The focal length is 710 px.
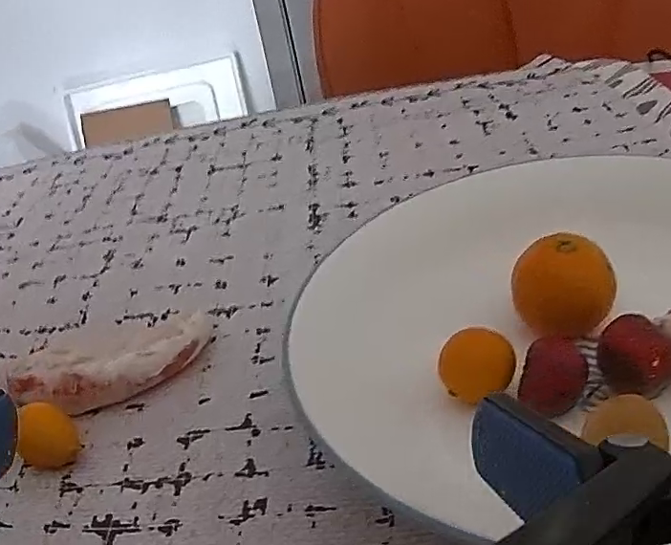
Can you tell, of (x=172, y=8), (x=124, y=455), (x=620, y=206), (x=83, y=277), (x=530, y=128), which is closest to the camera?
(x=124, y=455)

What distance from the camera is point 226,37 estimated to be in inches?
65.19

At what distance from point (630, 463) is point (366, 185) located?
12.32 inches

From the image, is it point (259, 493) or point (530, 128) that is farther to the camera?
point (530, 128)

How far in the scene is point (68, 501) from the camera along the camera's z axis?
22.0 centimetres

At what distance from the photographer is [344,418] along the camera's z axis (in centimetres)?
19.4

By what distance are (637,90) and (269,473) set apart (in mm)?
357

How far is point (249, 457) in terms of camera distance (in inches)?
9.00

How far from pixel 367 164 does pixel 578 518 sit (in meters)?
0.35

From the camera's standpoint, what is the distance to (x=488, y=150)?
0.40 meters

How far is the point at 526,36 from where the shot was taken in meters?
0.77

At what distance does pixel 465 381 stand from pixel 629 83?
0.32m

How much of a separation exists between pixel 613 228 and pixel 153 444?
196 millimetres

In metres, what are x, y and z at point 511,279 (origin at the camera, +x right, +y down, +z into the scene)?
(0.063, 0.003, 0.252)

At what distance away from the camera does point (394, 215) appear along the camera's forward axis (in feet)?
0.92

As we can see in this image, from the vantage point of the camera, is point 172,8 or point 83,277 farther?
point 172,8

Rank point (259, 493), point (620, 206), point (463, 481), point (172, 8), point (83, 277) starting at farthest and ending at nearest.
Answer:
1. point (172, 8)
2. point (83, 277)
3. point (620, 206)
4. point (259, 493)
5. point (463, 481)

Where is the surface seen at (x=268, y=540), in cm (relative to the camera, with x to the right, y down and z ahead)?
(-1.8, 7.8, 19.6)

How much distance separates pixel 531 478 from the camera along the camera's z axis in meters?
0.10

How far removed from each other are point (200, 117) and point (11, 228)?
135.5 centimetres

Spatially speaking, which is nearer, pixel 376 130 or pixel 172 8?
pixel 376 130

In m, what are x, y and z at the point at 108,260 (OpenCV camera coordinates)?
(-0.118, -0.006, 0.360)

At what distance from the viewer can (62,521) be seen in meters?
0.21
